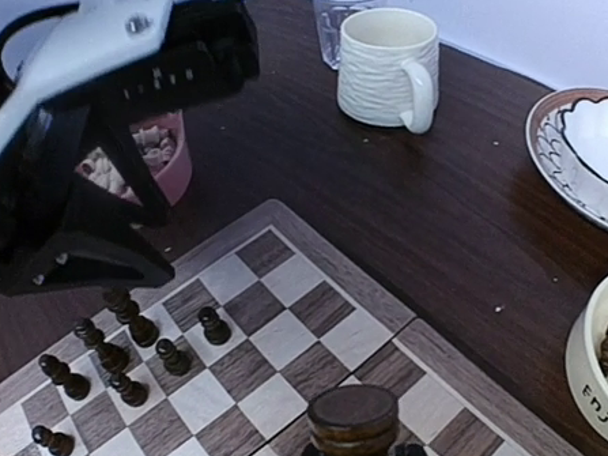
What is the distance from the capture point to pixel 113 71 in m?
0.12

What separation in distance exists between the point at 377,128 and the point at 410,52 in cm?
8.6

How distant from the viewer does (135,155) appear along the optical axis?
195 millimetres

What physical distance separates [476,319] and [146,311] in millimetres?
220

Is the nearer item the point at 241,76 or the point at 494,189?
the point at 241,76

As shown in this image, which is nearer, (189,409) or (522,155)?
(189,409)

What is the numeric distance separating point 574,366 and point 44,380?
1.114ft

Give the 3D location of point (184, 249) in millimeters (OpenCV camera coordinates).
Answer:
(-94, 17, 355)

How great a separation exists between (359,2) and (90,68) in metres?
0.38

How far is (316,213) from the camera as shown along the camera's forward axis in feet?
1.20

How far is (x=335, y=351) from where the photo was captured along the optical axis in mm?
260

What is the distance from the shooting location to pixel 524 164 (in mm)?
380

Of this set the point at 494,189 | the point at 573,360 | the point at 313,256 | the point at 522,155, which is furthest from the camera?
the point at 522,155

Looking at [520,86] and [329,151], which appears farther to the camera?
[520,86]

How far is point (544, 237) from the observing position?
1.068 ft

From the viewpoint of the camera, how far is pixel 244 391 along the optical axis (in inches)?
9.85

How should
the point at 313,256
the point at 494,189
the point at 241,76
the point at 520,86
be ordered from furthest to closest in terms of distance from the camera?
the point at 520,86
the point at 494,189
the point at 313,256
the point at 241,76

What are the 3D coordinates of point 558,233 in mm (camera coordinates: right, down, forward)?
(200, 5, 326)

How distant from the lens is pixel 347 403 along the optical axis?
0.261 feet

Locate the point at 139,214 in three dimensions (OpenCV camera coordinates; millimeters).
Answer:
(-82, -6, 221)

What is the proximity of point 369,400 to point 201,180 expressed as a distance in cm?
35.0

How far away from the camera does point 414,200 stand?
364 mm

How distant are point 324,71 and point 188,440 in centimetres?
41.1
